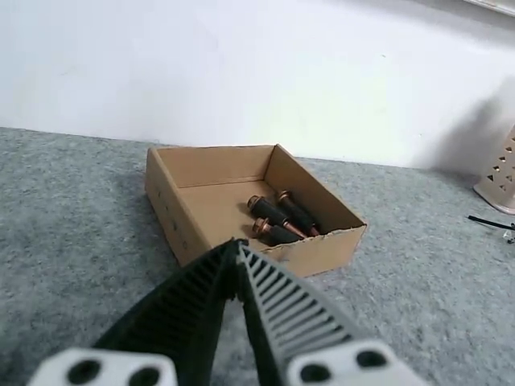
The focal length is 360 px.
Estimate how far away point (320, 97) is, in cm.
48.3
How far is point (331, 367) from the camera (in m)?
0.071
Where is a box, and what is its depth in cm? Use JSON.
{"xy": [199, 188], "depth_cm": 38.6}
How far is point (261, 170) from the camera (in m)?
0.423
